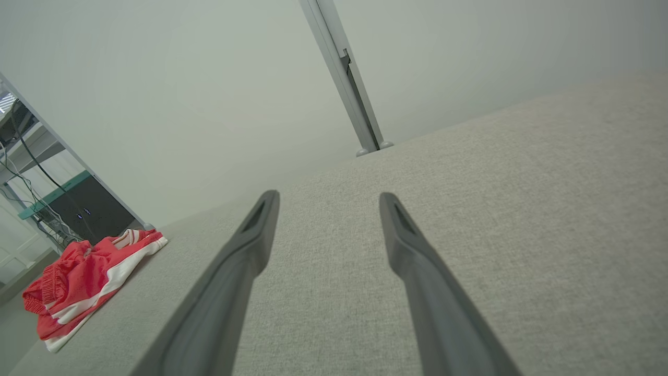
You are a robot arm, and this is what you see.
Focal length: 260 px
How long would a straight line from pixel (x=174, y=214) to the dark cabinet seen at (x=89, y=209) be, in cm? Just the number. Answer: 122.5
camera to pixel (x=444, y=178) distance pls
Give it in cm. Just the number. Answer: 28.0
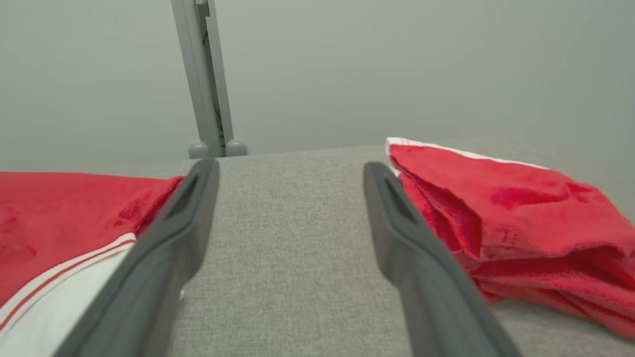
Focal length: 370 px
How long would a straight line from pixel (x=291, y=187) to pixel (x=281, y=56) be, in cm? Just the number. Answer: 34.7
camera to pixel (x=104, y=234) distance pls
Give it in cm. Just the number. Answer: 23.4
